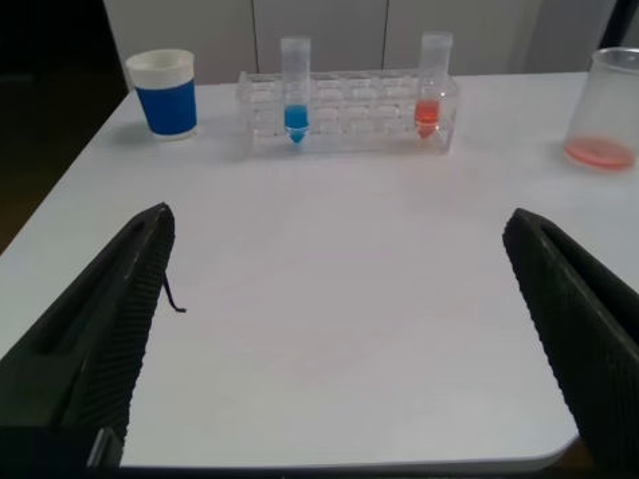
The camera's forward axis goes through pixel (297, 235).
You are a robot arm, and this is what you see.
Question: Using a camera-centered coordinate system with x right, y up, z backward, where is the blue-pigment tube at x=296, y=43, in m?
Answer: (-0.002, 0.201, -0.453)

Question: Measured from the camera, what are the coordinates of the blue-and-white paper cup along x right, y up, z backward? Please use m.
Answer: (-0.166, 0.205, -0.526)

